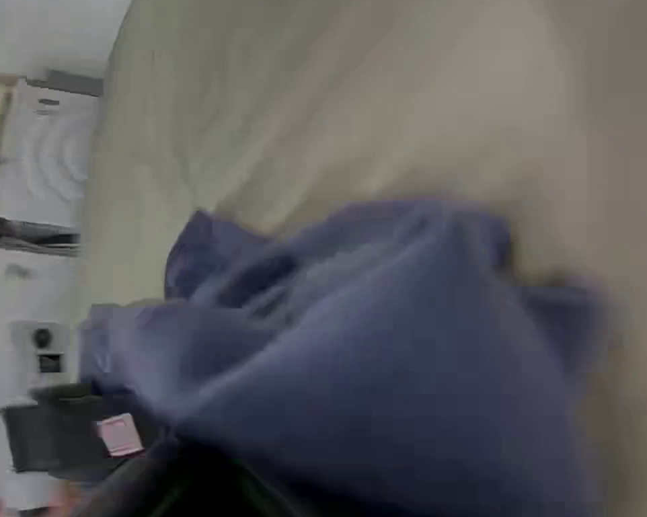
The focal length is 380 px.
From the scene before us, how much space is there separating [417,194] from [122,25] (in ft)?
4.361

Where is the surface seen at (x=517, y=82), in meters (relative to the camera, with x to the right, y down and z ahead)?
(0.052, -0.043, 0.085)

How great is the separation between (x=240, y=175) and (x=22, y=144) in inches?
49.96

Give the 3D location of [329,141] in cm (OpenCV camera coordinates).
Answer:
(0.3, -4.3, 13.9)

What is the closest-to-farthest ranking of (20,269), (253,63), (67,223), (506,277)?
(506,277) < (253,63) < (20,269) < (67,223)

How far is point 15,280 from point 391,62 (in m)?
1.261

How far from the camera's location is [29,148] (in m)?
0.974

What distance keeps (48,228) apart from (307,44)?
1.229 m

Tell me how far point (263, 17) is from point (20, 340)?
47.79 inches

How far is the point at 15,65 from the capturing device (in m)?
1.038

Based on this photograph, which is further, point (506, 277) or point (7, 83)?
point (7, 83)

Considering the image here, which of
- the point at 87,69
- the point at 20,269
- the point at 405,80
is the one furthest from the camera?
the point at 87,69

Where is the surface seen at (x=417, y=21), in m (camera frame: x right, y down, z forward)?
(0.034, -0.074, 0.106)

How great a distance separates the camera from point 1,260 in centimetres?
88.7

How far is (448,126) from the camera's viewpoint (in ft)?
0.334

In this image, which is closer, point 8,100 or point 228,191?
point 228,191

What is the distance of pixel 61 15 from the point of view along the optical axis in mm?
899

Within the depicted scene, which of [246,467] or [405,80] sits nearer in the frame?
[246,467]

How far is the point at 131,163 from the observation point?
393 millimetres

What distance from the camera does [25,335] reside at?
0.913m

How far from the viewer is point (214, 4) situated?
248mm

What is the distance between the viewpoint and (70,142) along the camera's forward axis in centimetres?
108.1

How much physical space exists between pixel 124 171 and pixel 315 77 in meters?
0.375
